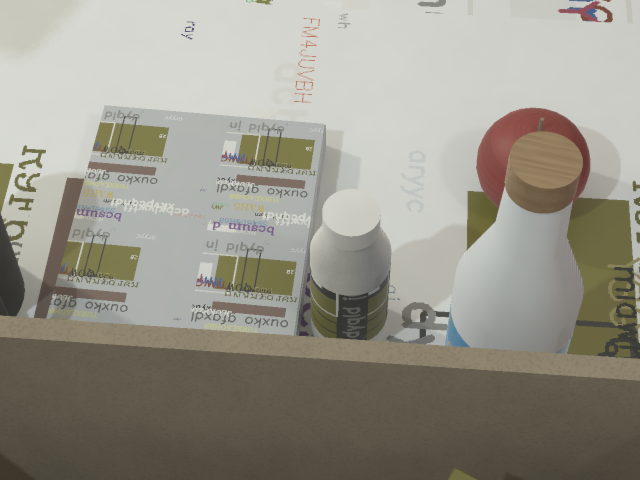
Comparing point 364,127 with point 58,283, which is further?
point 364,127

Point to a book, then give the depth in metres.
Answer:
(193,223), 0.780 metres

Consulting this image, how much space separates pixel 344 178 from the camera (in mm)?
825

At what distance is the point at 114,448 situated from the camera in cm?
64.4

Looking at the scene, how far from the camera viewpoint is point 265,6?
912 mm

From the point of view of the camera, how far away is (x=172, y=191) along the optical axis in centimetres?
79.3

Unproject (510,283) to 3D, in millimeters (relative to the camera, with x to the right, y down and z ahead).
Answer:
(84, 19, 582)

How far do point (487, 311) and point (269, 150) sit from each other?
0.840 ft

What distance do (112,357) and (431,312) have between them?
252mm

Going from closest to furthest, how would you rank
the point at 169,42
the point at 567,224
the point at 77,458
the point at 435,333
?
the point at 567,224 < the point at 77,458 < the point at 435,333 < the point at 169,42

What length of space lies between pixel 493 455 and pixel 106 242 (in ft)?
0.908

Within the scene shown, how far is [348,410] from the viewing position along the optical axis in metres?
0.591

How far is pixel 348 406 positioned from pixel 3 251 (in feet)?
0.799

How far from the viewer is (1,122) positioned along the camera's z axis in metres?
0.853

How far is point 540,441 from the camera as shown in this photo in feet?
1.972

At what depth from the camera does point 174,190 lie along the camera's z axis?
79.4 cm

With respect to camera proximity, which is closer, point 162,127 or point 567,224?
point 567,224

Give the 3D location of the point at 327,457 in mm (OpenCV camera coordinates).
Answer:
(4, 104, 633)
